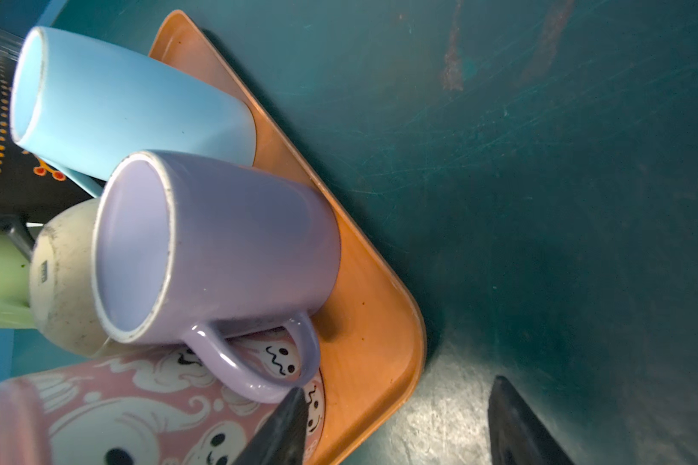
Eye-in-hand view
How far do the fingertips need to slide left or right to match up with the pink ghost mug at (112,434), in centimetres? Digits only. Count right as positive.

-8.4

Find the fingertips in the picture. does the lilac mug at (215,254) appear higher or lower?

higher

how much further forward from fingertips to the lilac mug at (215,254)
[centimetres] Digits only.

3.6

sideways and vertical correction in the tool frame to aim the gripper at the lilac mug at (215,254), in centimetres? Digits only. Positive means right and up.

-6.4, 3.1

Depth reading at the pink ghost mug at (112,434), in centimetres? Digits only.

9.0

